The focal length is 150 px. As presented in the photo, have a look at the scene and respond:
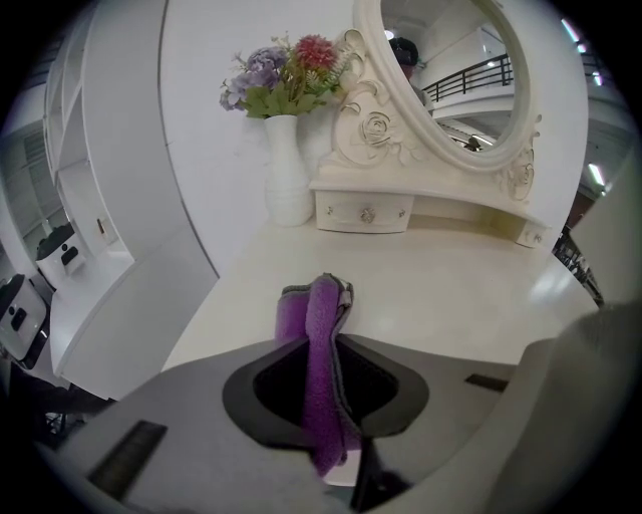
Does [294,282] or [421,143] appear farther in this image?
[421,143]

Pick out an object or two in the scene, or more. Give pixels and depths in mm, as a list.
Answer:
- tabletop [450, 291]: 162 mm
- cloth [323, 331]: 98 mm

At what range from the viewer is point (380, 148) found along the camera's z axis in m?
0.266

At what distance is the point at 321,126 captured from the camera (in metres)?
0.281

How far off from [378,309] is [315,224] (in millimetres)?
207

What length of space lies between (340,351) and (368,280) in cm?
11.4

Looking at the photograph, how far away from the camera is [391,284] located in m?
0.180

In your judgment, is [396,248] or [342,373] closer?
[342,373]

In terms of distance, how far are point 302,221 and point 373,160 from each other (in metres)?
0.206

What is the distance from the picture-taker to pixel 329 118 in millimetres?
268

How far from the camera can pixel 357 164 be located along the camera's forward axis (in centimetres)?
29.5

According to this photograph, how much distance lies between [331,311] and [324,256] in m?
0.129

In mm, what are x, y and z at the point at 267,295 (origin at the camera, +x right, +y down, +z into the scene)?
(-66, 47, 176)

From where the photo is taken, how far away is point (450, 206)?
0.320 meters

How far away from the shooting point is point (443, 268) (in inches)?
7.67

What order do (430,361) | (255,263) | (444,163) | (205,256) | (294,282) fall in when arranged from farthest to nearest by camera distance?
(205,256) > (444,163) > (255,263) > (294,282) > (430,361)

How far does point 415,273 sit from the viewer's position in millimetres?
192

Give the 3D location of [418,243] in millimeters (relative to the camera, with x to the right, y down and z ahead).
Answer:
(177, -25, 246)
